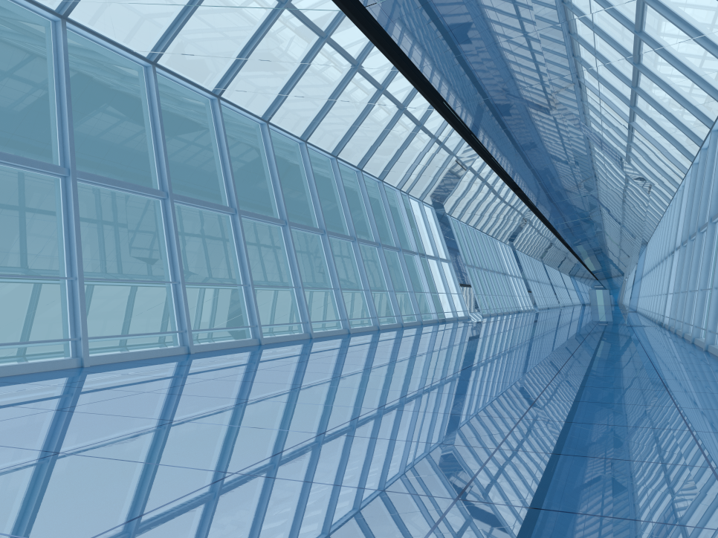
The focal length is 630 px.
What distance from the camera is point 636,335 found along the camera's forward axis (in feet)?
50.3

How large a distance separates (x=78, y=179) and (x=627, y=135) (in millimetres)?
10936

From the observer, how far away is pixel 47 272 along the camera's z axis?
4755cm

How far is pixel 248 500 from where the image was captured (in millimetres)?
2848

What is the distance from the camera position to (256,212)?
39.1 meters

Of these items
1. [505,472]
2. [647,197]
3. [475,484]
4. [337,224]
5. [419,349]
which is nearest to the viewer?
[475,484]

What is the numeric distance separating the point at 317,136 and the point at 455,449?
37.9ft

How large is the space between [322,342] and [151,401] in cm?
679

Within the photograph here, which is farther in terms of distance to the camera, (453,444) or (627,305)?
(627,305)

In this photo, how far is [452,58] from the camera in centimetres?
768

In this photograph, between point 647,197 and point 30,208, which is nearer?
point 647,197

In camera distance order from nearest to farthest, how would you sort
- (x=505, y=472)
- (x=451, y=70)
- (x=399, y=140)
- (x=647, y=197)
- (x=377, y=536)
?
(x=377, y=536) → (x=505, y=472) → (x=451, y=70) → (x=399, y=140) → (x=647, y=197)

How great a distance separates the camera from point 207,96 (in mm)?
11903

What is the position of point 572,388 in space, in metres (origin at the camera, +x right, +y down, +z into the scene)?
(1.91, 1.00, 6.24)

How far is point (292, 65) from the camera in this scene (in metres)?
8.65

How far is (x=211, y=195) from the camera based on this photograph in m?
41.6

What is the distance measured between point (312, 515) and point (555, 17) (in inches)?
245

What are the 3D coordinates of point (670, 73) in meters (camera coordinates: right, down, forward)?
(5.06, -3.05, 9.76)

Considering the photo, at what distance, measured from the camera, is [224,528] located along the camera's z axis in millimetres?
2528

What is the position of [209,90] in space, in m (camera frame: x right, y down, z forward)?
(-2.86, -3.27, 11.56)

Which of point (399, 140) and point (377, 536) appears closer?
point (377, 536)

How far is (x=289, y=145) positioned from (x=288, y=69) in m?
32.0

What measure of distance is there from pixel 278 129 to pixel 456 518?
12.7 meters
